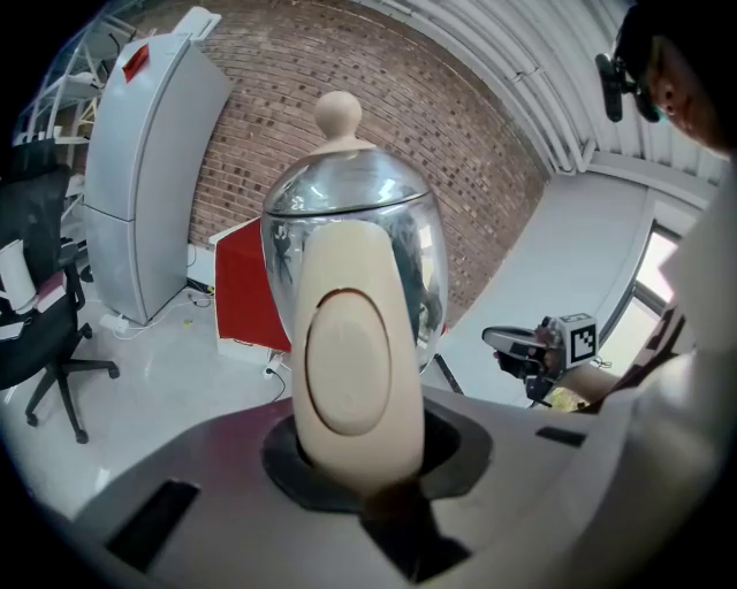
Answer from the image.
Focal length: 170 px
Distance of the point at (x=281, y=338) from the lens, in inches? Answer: Close to 30.8 inches.
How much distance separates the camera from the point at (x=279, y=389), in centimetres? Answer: Roughly 86.9 centimetres.
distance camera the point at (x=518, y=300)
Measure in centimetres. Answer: 137.9 centimetres, roughly.
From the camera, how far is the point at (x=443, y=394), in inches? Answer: 3.5 inches.
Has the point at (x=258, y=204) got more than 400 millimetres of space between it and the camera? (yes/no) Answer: Yes
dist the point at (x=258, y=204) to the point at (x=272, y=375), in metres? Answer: Around 1.097 metres.
